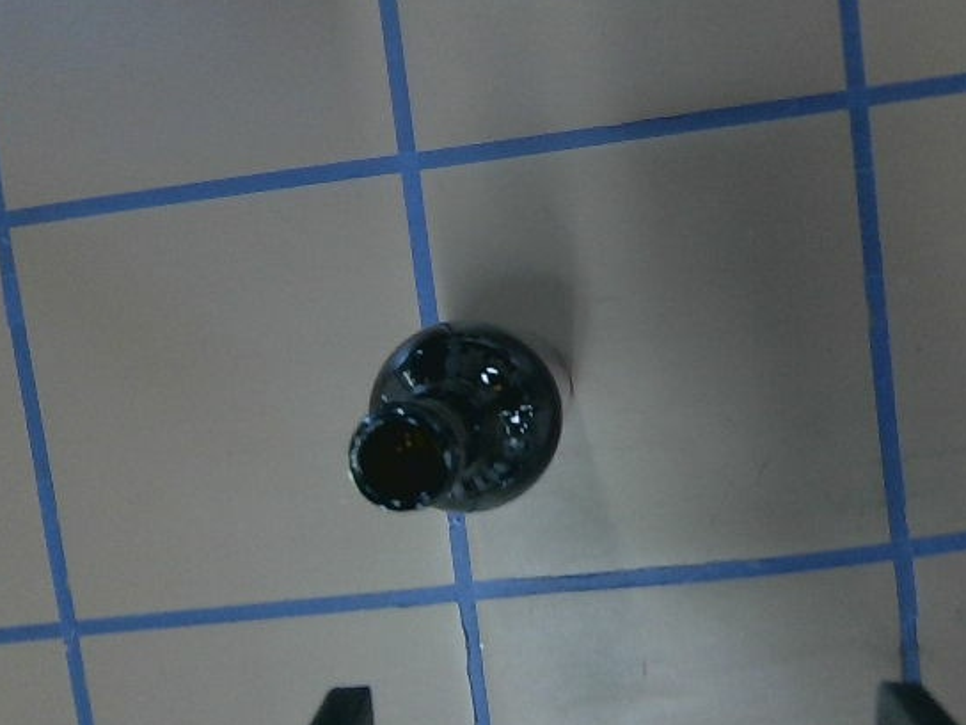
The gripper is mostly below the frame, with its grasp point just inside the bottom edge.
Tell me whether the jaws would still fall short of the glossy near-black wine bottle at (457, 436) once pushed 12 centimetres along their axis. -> no
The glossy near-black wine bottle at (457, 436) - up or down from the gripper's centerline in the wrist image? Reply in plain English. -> It has to go up to point at the glossy near-black wine bottle at (457, 436).
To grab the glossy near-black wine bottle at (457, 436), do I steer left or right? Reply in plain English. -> Left, judging by the image.
